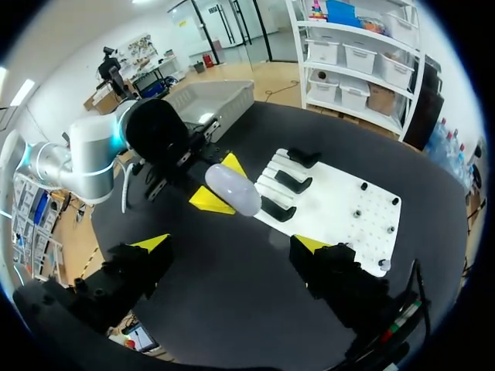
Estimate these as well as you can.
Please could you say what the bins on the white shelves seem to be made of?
The white bins on the shelves seem to be made of plastic.

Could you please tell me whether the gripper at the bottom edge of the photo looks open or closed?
It looks open, with a wide gap between its two sides.

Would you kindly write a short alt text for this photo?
A fisheye view of a robot workspace, with a white pegged board on a dark table and storage shelves in the background.

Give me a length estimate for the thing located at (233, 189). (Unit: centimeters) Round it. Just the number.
5

